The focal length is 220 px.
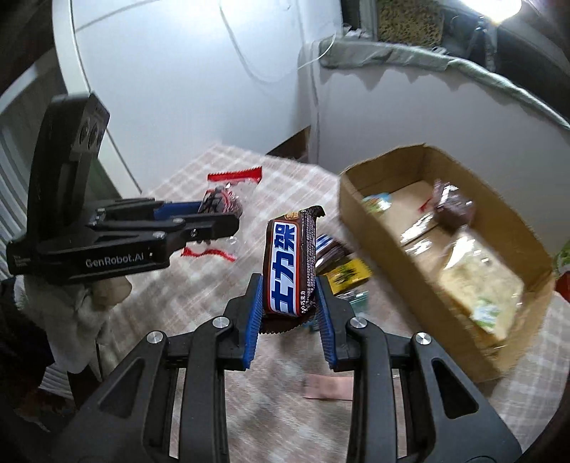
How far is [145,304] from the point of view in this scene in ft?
0.70

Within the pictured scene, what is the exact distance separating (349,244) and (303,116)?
62.3 centimetres

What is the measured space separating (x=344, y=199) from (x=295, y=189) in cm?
10.2

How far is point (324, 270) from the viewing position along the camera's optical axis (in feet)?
0.70

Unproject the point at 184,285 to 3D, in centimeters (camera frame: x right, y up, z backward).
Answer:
(-11.8, -7.0, -22.9)

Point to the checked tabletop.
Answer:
[285,410]

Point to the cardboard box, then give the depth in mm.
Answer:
(445, 285), 147 mm

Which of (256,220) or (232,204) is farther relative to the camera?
(256,220)

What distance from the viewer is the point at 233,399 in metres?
0.14

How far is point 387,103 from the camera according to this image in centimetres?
52.6

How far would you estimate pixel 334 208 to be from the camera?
0.917ft

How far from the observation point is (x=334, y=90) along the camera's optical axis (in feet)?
1.99

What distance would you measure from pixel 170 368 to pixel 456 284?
210 mm

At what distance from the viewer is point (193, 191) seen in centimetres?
35.5

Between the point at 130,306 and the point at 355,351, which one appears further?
the point at 130,306

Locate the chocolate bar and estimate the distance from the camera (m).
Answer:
(290, 264), 0.114 m

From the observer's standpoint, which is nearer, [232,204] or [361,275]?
[232,204]

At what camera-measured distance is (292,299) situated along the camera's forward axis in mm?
104

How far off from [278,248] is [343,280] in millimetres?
108

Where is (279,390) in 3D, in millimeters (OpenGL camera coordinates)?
(-5, -139, -147)
